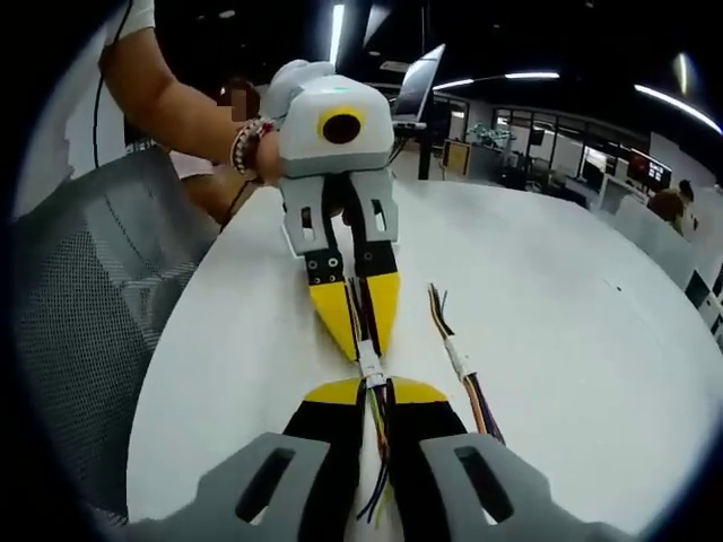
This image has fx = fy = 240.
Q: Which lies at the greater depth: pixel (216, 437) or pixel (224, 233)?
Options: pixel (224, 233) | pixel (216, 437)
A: pixel (224, 233)
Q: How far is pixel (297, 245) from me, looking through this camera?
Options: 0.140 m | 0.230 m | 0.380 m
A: 0.140 m
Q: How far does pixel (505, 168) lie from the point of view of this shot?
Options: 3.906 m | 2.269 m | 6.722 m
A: 3.906 m
